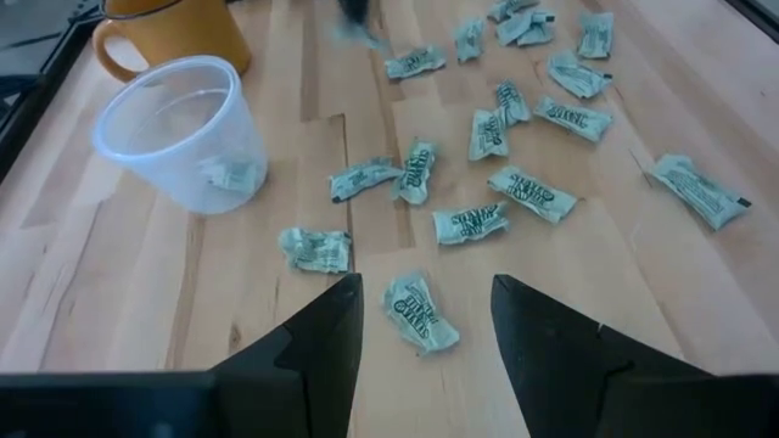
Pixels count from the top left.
Suppose the orange mug at (x=174, y=29) is centered in the frame; which way should the camera turn to center the pale green paper sachet at (x=422, y=326) instead, right or left?
Answer: Right.
Of the two ends of the x-interval covering the pale green paper sachet at (x=422, y=326) and the orange mug at (x=174, y=29), which, right or left, is set by the orange mug at (x=174, y=29)?
Answer: Left.
